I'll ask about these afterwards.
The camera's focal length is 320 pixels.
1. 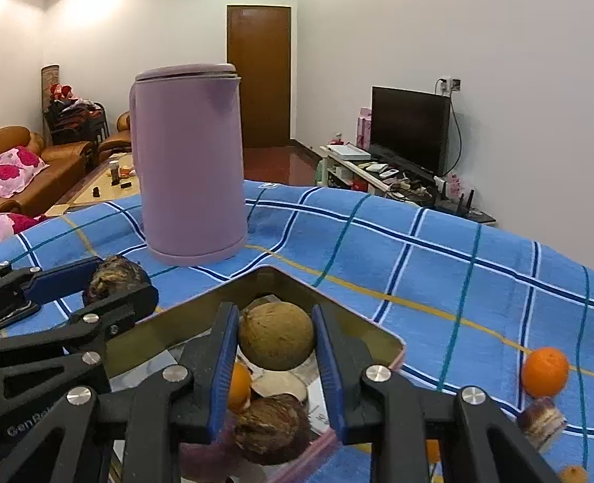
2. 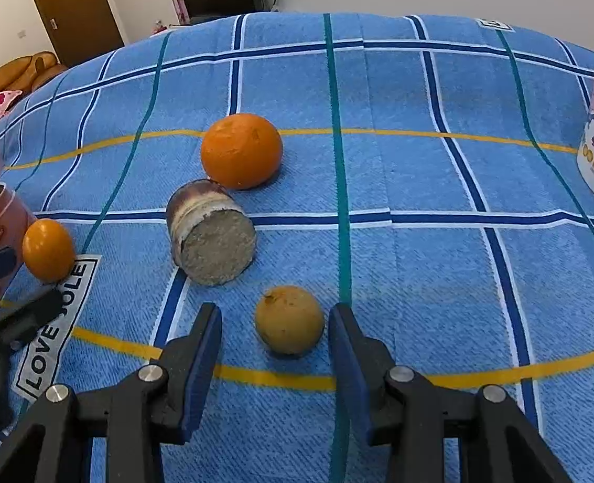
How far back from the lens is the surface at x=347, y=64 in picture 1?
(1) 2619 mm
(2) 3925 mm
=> 1
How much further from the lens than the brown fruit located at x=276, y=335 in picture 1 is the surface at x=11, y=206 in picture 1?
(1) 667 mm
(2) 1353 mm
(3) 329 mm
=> 2
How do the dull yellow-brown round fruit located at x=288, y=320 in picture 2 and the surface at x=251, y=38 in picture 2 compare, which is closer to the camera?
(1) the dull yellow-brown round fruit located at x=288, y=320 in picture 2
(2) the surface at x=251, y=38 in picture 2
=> 1
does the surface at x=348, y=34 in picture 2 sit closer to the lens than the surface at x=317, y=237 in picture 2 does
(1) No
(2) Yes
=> 1
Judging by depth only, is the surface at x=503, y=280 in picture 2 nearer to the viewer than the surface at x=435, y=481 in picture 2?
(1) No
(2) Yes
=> 1
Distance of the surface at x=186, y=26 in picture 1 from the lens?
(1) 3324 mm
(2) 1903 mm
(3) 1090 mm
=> 1
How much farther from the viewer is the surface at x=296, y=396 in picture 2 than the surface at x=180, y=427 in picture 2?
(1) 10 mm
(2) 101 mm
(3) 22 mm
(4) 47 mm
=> 4
